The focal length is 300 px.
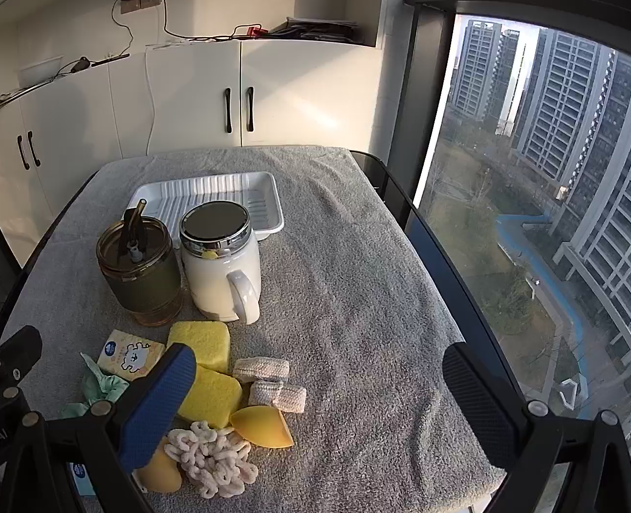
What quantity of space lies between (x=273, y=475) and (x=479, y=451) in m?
0.208

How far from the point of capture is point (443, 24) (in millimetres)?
557

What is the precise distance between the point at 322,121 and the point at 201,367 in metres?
0.729

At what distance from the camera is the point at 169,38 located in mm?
804

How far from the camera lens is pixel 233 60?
629 mm

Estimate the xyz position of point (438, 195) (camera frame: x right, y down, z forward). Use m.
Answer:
(0.421, -0.209, 0.957)

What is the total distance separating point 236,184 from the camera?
1.810 feet

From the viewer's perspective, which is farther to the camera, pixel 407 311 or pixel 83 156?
pixel 83 156

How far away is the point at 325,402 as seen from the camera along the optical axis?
0.896ft

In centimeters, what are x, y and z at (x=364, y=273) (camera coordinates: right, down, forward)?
(6.8, 2.3, 41.5)

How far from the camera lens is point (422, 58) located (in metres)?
0.628

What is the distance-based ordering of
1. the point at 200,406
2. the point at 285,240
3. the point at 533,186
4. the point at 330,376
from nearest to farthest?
the point at 200,406 → the point at 330,376 → the point at 285,240 → the point at 533,186

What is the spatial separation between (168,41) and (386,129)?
0.878 meters

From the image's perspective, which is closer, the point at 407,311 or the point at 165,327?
the point at 165,327

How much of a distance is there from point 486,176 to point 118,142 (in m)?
1.171

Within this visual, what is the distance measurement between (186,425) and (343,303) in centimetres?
23.4

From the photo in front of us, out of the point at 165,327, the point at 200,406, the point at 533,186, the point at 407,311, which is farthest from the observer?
the point at 533,186

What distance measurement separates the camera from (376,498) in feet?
0.655

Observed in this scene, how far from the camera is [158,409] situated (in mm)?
75

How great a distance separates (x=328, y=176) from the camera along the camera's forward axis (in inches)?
24.65

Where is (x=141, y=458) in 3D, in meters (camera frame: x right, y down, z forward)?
(-0.050, 0.057, 0.060)

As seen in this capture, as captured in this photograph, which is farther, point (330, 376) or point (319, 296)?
point (319, 296)

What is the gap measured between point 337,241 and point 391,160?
0.504 m
